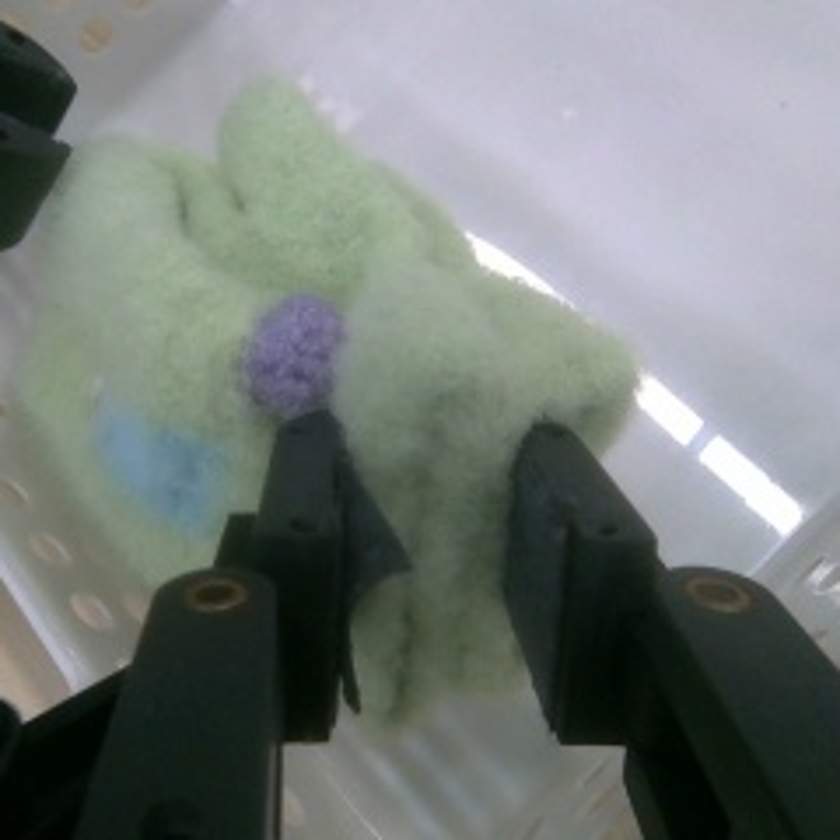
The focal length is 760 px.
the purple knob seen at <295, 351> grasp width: 10 mm
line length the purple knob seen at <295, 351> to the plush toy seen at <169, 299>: 18 mm
